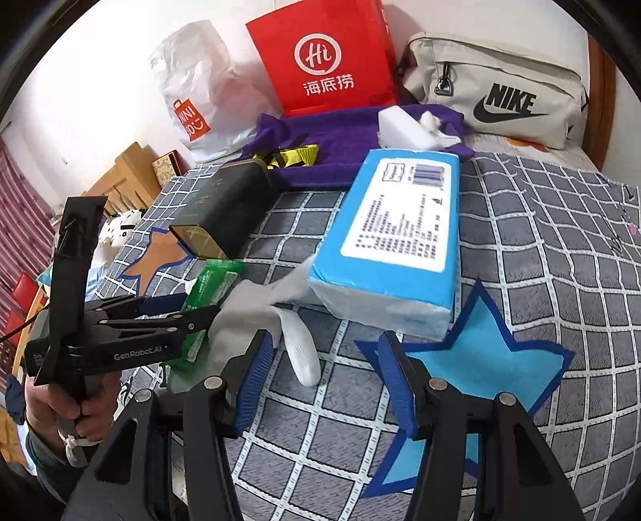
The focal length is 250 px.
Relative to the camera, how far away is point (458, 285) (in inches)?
6.90

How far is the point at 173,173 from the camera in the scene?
2.458 ft

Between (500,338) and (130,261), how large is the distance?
0.52 metres

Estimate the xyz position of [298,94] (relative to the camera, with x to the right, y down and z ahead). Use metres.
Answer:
(-0.053, -0.341, 0.381)

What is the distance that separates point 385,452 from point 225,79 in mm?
579

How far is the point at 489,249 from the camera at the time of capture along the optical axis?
0.605 feet

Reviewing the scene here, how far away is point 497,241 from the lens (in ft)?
0.61

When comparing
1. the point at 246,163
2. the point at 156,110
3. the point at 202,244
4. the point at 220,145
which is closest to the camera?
the point at 202,244

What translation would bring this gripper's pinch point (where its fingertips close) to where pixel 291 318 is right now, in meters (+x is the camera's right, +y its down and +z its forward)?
(-0.025, -0.004, 0.040)

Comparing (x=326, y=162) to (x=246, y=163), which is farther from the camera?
(x=326, y=162)

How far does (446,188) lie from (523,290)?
0.10m

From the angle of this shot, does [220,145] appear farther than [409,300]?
Yes

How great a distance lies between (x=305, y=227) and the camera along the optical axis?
0.865 ft

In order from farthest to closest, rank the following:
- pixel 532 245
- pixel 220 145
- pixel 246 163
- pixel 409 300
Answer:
pixel 220 145 → pixel 246 163 → pixel 532 245 → pixel 409 300

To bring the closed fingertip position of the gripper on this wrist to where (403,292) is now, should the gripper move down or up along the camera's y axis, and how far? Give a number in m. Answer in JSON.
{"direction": "up", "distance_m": 0.026}

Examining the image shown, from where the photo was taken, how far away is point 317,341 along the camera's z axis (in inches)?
7.09

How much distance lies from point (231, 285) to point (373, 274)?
0.489 feet

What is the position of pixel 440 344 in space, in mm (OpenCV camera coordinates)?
(79, 50, 153)

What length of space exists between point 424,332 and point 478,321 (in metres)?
0.05

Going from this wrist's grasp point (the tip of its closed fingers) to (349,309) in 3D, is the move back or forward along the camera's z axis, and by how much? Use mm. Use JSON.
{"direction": "forward", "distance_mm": 36}

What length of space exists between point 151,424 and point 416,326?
0.487ft

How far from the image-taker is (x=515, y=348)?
0.13 metres

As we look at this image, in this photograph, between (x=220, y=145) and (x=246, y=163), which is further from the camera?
(x=220, y=145)

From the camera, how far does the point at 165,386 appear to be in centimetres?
18.8

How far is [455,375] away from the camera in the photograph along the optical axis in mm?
137

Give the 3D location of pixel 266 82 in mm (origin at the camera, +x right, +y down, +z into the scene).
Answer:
(-132, -424, 419)

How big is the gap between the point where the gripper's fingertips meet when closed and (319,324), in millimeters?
60
